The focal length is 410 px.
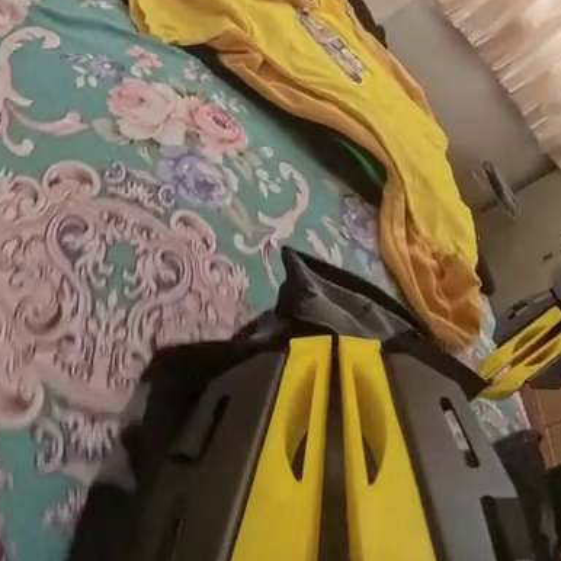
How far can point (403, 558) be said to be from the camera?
0.056 metres

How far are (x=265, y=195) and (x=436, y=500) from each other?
14.83 inches

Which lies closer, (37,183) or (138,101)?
(37,183)

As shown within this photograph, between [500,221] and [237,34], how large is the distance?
2423 mm

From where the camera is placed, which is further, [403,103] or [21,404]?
[403,103]

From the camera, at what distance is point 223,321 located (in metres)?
0.300

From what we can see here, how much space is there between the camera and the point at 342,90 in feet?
1.729

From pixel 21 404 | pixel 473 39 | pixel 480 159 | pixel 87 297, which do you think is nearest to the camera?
pixel 21 404

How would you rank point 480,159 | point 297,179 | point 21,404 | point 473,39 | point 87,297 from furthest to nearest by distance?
point 480,159
point 473,39
point 297,179
point 87,297
point 21,404

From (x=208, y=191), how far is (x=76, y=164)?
0.388ft

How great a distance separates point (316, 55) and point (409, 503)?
0.624 metres

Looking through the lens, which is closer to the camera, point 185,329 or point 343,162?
point 185,329

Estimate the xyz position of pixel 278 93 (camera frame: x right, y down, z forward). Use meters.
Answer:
(-0.008, -0.235, 0.497)

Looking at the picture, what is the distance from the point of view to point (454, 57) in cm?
166.8

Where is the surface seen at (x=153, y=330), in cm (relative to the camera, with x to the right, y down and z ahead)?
(-8.3, 3.0, 26.1)

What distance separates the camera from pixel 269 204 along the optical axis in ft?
1.358

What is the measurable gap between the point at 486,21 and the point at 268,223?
5.782 ft

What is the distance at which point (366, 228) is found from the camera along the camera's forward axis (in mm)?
528

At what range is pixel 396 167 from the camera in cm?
53.3

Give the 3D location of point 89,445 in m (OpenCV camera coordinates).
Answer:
(-0.106, 0.084, 0.199)

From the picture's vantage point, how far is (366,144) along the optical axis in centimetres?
51.6

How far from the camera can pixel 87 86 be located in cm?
33.0

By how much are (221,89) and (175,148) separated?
6.09 inches
